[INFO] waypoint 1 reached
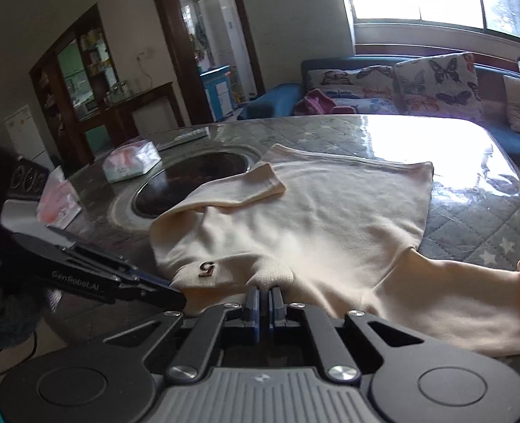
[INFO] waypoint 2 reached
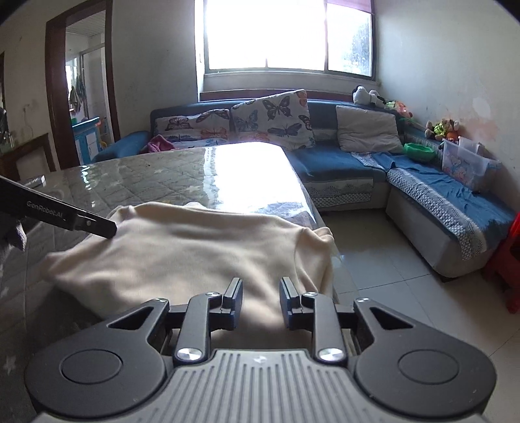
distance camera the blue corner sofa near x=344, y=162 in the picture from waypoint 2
151.6 centimetres, roughly.
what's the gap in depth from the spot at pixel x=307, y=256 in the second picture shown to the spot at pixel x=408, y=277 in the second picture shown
Estimated 89.9 centimetres.
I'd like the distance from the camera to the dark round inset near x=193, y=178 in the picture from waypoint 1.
Maybe 51.5 centimetres.
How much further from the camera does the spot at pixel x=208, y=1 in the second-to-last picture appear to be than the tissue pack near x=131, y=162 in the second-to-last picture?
It's 274.4 centimetres deeper.
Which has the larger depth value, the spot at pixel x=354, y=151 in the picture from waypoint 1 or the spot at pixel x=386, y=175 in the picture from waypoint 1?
That's the spot at pixel x=354, y=151 in the picture from waypoint 1.
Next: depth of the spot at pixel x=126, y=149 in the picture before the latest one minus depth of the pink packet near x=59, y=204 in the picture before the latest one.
The spot at pixel x=126, y=149 in the picture before the latest one sits 10.4 centimetres further back.
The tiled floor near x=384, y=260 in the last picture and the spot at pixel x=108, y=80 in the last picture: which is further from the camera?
The spot at pixel x=108, y=80 in the last picture, I'd say.
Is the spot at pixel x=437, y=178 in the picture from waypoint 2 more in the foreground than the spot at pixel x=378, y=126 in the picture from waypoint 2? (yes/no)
Yes
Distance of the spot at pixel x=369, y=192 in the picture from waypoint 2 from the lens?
Its depth is about 147.5 centimetres.
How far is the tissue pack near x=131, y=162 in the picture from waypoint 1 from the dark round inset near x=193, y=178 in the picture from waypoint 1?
Estimated: 18.6 centimetres.
